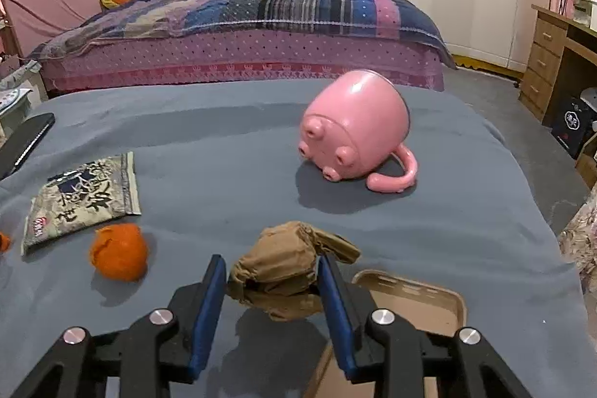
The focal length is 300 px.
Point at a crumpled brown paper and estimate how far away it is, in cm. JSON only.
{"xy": [287, 272], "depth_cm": 11.6}
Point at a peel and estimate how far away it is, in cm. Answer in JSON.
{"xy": [119, 253], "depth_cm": 17.0}
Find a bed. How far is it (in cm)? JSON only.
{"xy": [245, 30], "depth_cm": 101.9}
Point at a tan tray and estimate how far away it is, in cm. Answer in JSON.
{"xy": [410, 301], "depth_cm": 15.0}
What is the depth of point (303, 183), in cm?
23.7
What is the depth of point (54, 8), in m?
1.400
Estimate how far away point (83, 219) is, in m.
0.203
